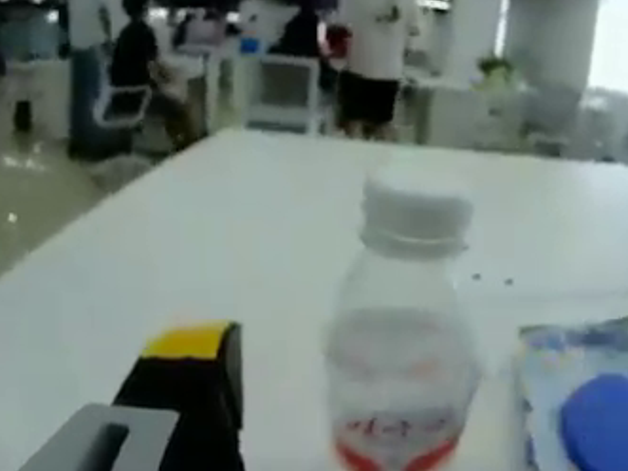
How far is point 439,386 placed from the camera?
0.116m

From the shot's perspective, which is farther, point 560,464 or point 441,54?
point 441,54

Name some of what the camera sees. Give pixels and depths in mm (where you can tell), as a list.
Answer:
- white table (196,244): 429 mm
- clear plastic packet (587,426)
- water bottle (401,367)

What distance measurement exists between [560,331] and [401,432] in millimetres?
208

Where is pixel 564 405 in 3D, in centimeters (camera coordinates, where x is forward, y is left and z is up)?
(20.6, -14.6, -11.8)

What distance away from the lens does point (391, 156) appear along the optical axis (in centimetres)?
79.0

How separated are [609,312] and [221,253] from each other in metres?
0.389

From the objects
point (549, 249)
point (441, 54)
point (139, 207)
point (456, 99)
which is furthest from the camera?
point (441, 54)

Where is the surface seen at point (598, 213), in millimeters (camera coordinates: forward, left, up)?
(523, -443, 19)

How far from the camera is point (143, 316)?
31.4 centimetres

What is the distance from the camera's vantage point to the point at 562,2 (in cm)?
381.1

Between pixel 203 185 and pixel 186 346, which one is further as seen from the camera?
pixel 203 185

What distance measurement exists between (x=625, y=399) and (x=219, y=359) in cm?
25.8

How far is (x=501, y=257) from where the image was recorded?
0.414 m

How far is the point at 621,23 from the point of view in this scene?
266.7 cm

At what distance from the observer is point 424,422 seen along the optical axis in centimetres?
12.1

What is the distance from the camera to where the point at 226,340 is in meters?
0.105

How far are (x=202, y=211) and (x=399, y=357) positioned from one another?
1.418 ft
